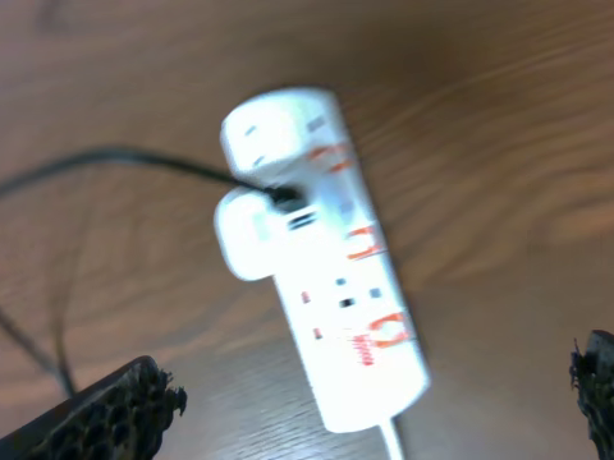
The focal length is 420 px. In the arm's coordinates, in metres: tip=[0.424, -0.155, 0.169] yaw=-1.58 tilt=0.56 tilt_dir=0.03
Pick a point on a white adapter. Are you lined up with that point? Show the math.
White adapter: at (315, 247)
Going straight down, the gripper lands at: (364, 320)
Offset right in the image ≈ -0.026 m
Offset up in the image ≈ 0.041 m
Image right, in the arm's axes = (cos(yaw), sin(yaw)) = (cos(-1.58), sin(-1.58)) = (-0.009, -1.000)
Image up, in the arm's axes = (-sin(yaw), cos(yaw)) = (1.000, -0.009)
Move = offset right × image right + offset up × image up = -0.026 × (-0.009, -1.000) + 0.041 × (1.000, -0.009) = (0.041, 0.026) m
Goal = tip + move = (0.424, -0.155) + (0.041, 0.026) = (0.465, -0.129) m
Length of the move = √(0.041² + 0.026²) = 0.049 m
Lined up (within 0.02 m)? 0.049 ≥ 0.02, so no
